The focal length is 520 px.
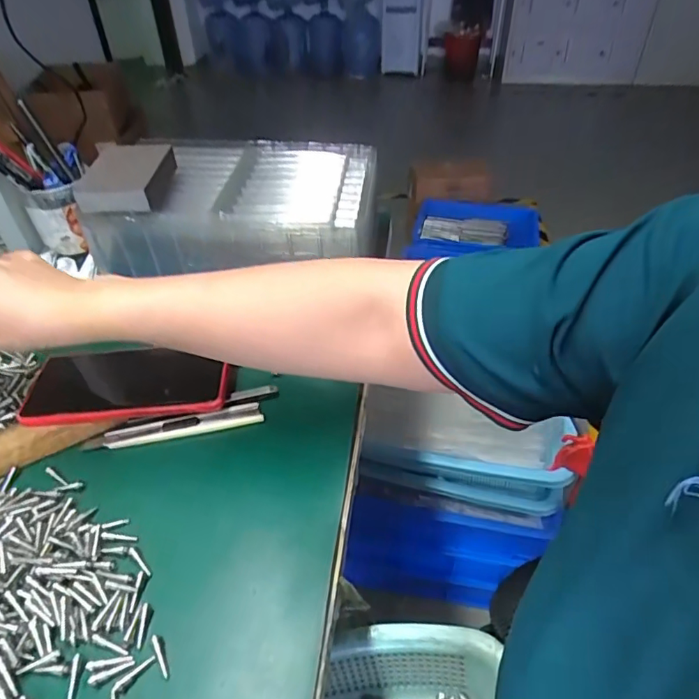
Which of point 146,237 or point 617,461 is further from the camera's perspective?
point 146,237

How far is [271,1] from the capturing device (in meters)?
2.02

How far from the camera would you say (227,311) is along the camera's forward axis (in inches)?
13.10

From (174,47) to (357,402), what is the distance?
2487 millimetres

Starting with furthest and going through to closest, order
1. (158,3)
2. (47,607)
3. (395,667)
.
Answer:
(158,3), (395,667), (47,607)

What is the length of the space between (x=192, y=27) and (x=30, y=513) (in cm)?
245.7

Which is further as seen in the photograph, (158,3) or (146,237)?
(158,3)

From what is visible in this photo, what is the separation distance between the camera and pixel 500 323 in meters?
0.27

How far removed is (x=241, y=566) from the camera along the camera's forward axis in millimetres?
340

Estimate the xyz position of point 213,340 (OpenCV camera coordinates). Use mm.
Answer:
(-91, -6, 344)

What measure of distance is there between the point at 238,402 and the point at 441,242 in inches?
50.37

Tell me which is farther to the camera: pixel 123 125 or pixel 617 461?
pixel 123 125

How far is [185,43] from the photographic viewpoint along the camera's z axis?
2.31m

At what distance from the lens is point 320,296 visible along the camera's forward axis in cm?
32.8

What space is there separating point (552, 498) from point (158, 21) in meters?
2.46

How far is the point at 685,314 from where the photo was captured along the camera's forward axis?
0.654ft

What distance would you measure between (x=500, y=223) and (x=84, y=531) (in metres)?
1.63

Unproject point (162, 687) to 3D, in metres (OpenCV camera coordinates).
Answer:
(-0.104, 0.188, 0.287)

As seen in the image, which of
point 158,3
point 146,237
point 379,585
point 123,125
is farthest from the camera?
point 158,3

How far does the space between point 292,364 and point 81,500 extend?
189 millimetres

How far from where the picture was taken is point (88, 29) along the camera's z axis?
6.203ft

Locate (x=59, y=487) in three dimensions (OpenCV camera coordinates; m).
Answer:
(-0.216, 0.103, 0.384)

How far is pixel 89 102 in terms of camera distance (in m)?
1.77
